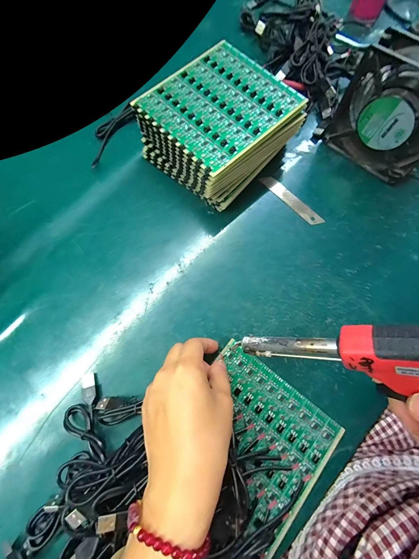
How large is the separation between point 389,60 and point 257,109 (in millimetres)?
134

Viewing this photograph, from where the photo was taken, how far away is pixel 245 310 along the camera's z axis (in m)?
0.293

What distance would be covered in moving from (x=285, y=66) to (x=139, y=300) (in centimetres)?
41.2

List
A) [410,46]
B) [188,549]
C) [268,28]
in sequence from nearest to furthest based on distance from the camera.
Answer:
[188,549] < [410,46] < [268,28]

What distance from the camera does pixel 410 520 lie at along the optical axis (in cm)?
21.8

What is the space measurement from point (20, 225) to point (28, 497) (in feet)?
0.980

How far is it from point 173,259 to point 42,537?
0.950 feet

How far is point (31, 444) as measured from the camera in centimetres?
25.6

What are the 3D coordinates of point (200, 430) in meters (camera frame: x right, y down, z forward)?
(-0.007, 0.109, 0.182)

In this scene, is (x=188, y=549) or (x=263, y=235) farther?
(x=263, y=235)

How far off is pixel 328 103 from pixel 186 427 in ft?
1.475

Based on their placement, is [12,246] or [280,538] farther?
[12,246]

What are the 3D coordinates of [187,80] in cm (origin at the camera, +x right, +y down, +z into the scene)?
(-2.7, -24.1, 30.5)

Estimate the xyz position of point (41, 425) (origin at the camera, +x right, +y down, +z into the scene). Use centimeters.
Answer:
(-17.5, 15.2, 26.1)

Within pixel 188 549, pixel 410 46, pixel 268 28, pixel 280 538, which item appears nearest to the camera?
pixel 188 549

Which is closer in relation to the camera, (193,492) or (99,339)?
(193,492)

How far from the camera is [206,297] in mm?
299

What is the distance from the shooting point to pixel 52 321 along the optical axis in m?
0.290

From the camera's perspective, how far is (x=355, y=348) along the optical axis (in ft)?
0.592

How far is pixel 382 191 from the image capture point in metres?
0.339

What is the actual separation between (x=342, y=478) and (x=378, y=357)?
0.236 m

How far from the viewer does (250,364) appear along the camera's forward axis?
0.274 m

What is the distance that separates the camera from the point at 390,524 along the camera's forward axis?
0.220 metres
